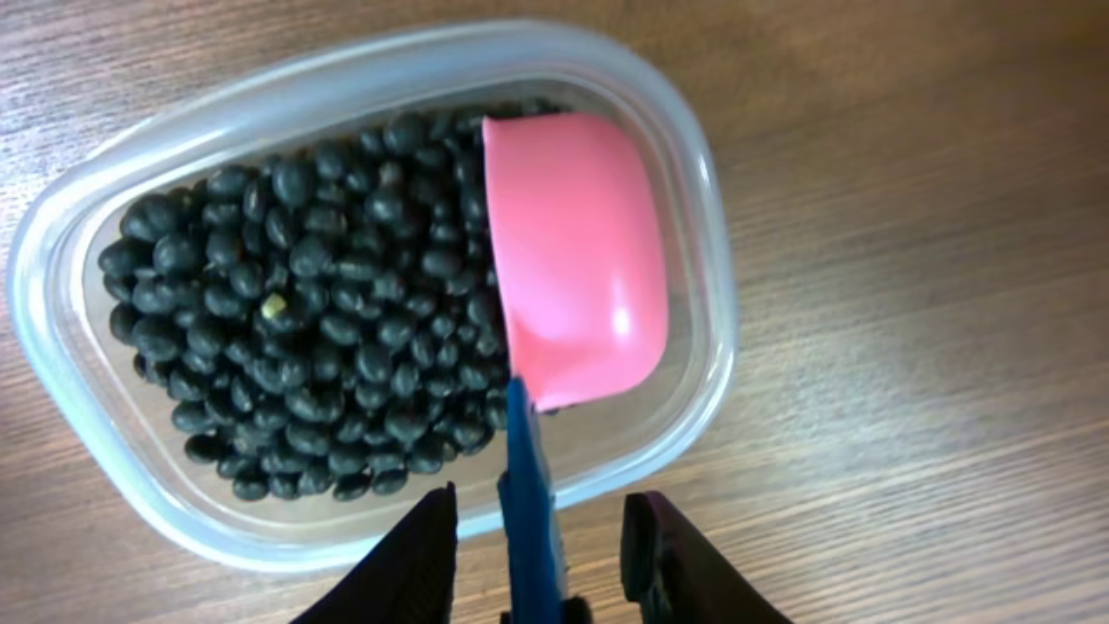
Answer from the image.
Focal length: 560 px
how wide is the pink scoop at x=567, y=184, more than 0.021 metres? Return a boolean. true
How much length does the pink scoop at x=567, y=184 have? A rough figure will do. 0.07 metres
